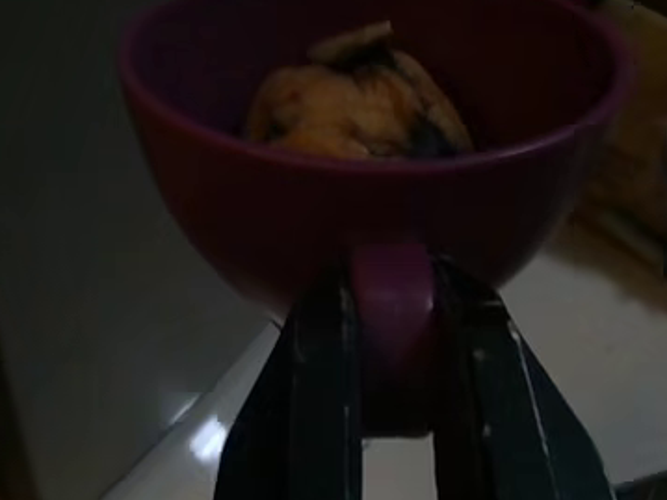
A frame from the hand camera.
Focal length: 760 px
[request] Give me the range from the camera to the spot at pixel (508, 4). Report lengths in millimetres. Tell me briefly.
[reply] Approximately 152mm.
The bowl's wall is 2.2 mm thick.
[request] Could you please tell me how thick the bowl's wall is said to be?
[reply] 2.2 mm
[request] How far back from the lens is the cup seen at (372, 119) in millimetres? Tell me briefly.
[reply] Looks like 134mm.
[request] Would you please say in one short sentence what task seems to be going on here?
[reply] A gripper seems to be picking up or moving a bowl with something inside it.
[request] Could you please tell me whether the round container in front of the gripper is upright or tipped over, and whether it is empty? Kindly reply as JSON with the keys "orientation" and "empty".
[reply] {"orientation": "upright", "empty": false}
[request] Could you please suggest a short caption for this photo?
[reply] Gripper at a purple bowl in dim light
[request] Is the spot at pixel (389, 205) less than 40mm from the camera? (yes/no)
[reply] no
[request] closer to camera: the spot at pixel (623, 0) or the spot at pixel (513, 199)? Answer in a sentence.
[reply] The spot at pixel (513, 199) is closer.
